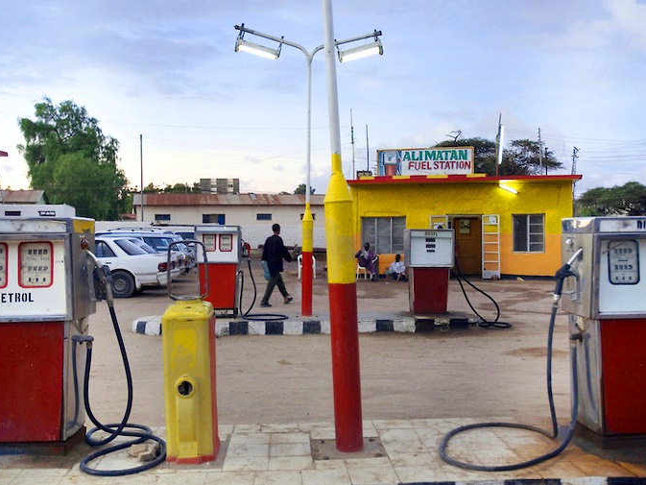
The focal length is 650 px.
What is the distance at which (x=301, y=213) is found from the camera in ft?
145

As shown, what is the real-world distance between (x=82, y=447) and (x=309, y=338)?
5.51 meters

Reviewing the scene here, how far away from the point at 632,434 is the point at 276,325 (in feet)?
21.6

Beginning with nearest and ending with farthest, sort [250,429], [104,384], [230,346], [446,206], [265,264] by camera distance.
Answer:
[250,429], [104,384], [230,346], [265,264], [446,206]

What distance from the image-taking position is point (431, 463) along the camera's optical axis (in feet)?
14.6

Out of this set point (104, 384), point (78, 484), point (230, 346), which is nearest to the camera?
point (78, 484)

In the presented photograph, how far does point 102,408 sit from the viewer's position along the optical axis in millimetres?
6241

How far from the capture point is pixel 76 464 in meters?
4.50

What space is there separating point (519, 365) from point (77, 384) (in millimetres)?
5428

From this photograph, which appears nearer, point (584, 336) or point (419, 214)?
point (584, 336)

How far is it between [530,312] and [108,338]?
8088mm

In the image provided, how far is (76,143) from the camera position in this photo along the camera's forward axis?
5191 centimetres

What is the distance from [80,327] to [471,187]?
60.3ft

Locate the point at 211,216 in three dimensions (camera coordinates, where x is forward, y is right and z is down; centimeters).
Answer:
(4360, -749, -175)

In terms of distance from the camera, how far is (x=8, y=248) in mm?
4527

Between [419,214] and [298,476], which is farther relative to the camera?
[419,214]

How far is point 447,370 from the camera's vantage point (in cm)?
777

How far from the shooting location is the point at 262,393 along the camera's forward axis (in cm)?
675

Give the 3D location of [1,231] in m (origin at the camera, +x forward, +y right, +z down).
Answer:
(4.42, -2.18, -0.07)

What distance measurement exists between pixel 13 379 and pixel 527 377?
5.35 meters

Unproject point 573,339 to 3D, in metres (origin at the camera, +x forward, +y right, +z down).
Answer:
(4.79, 1.87, 0.72)

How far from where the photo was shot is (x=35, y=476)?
428cm

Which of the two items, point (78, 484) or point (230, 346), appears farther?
point (230, 346)
